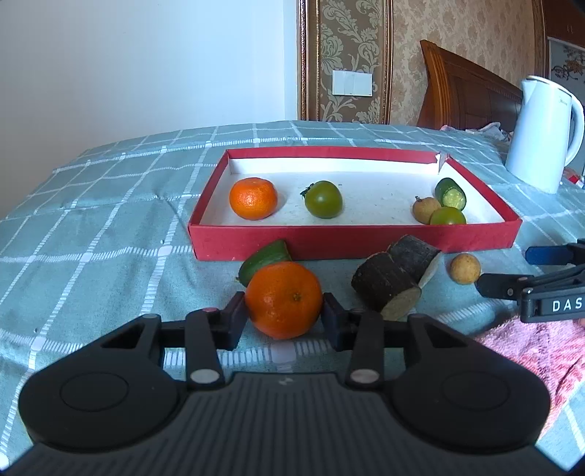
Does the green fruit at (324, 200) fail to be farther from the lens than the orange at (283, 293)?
No.
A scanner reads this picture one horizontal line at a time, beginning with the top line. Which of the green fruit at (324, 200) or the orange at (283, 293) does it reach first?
The green fruit.
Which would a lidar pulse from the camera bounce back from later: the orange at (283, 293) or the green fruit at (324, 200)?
The green fruit.
